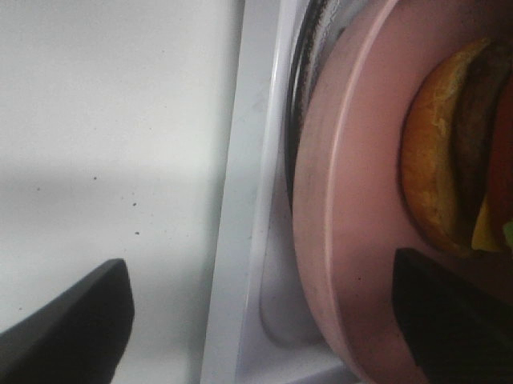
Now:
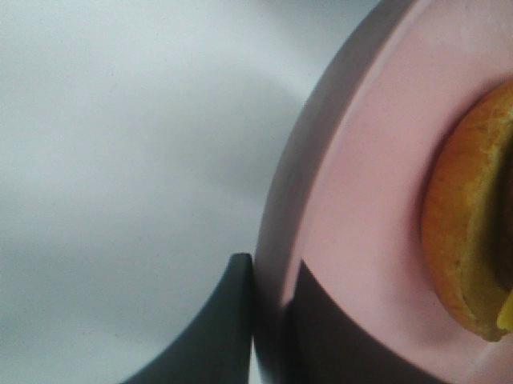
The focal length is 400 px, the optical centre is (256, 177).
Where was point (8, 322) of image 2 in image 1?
out of view
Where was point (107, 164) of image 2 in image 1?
out of view
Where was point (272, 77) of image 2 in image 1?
out of view
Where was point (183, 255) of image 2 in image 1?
out of view
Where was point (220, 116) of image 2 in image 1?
out of view
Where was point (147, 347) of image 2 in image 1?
out of view
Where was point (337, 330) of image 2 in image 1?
on the gripper
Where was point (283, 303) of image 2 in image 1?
on the gripper
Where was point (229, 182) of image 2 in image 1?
out of view
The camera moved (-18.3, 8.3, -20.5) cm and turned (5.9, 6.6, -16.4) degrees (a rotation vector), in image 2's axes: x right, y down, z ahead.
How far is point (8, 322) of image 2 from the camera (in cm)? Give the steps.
Same point in image 1: out of view, so can't triangulate
Depth ≈ 22.8 cm
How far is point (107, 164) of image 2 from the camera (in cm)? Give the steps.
Same point in image 1: out of view, so can't triangulate
Depth ≈ 23.5 cm
